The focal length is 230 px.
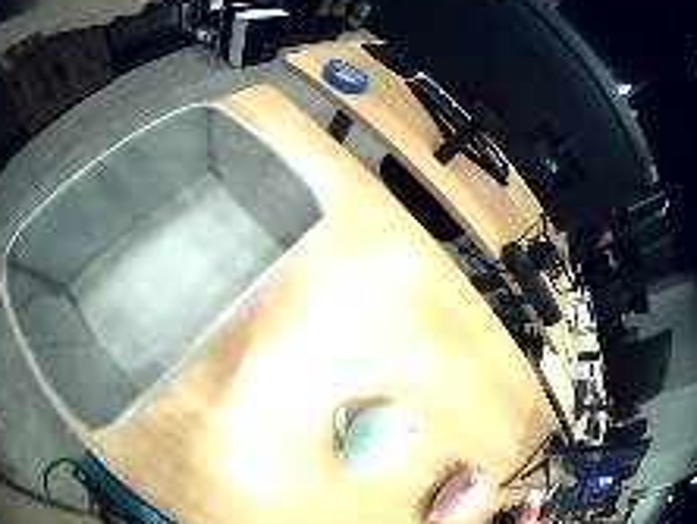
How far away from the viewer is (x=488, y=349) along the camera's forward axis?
1.751 feet

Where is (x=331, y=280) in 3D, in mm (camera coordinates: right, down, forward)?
(-30, 33, 409)

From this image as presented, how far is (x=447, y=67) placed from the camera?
0.441 m

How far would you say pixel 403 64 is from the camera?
0.624 meters

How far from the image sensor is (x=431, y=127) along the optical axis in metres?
0.603

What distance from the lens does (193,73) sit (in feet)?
4.070

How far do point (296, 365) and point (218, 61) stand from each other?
231.0 cm

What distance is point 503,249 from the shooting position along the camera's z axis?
554 mm

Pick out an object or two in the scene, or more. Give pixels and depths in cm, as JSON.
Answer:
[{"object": "light wooden table", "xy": [340, 315], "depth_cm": 39.9}, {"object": "large grey open-topped container", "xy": [158, 258], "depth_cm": 29.0}]

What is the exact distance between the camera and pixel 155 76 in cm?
109.7

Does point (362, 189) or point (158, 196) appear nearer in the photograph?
point (158, 196)

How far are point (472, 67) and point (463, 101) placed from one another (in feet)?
0.301

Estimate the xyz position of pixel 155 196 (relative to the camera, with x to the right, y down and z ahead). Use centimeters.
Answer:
(-29.0, -9.8, 28.0)

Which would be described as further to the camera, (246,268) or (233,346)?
(246,268)

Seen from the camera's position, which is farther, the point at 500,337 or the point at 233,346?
the point at 500,337

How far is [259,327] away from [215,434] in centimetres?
17.7

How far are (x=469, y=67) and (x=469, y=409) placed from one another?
2.590 feet

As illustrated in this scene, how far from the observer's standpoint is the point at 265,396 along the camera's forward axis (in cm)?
31.0
